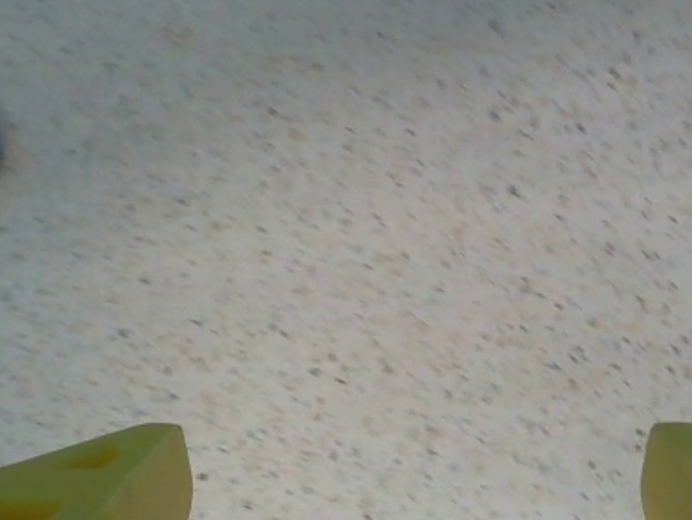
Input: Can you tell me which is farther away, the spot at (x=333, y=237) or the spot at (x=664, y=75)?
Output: spot at (x=333, y=237)
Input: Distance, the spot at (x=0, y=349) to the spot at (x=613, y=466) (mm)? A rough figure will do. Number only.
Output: 289
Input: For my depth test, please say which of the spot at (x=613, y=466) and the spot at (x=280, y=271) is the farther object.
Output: spot at (x=280, y=271)
